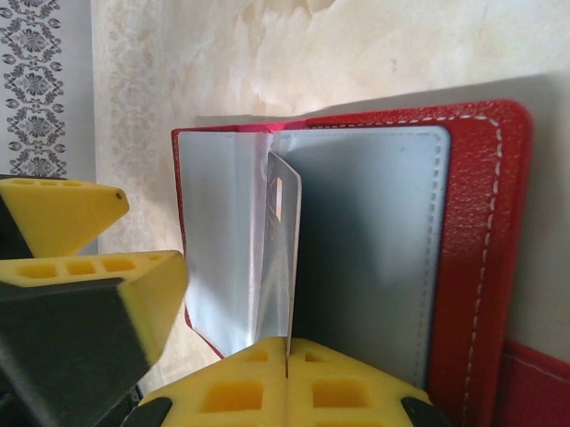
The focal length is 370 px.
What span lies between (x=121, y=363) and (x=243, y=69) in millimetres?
115

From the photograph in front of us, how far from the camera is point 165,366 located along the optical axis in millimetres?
259

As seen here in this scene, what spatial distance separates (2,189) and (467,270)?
0.215 meters

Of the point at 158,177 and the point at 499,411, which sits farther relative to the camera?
the point at 158,177

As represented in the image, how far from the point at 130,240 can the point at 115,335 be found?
24.8 cm

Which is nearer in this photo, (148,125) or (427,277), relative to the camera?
(427,277)

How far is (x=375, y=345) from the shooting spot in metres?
0.088

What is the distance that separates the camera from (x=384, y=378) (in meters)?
0.069

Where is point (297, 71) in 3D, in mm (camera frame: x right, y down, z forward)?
(4, -44, 115)

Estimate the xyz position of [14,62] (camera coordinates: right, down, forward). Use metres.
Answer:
(-0.377, -0.211, 0.509)

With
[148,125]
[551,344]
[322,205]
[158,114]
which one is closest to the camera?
[551,344]

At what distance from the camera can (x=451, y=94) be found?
0.072 meters

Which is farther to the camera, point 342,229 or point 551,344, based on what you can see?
point 342,229

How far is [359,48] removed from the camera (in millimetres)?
92

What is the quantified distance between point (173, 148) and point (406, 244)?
0.161 m

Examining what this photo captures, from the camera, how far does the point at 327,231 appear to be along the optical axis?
0.100 meters

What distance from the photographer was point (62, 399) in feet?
0.355

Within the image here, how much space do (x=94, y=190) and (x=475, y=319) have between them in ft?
0.679

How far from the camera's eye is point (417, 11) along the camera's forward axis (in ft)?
0.256

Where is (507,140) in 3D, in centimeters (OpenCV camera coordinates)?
(3.7, -1.2, 6.0)

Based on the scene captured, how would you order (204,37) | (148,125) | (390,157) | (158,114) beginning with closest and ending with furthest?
(390,157) → (204,37) → (158,114) → (148,125)

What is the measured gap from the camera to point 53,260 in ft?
0.386

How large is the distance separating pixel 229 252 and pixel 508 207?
0.388 ft
